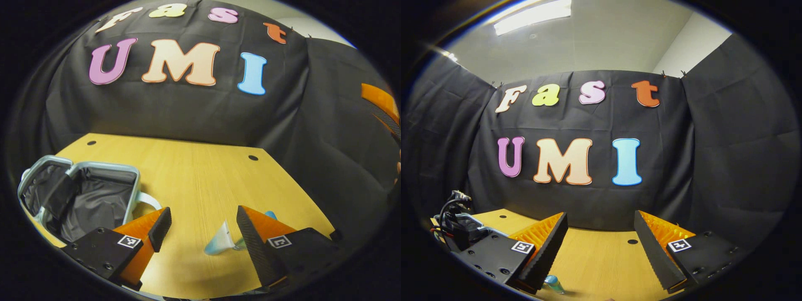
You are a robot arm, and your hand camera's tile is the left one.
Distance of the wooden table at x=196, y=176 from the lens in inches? 17.3
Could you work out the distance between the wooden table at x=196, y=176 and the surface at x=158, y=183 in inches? 5.2
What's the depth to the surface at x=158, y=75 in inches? 19.7
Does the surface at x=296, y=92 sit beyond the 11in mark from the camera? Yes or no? yes
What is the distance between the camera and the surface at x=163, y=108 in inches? 23.4
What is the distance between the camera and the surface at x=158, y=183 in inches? 14.8
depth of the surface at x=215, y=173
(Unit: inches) 18.4
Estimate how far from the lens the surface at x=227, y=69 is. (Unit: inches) 20.2
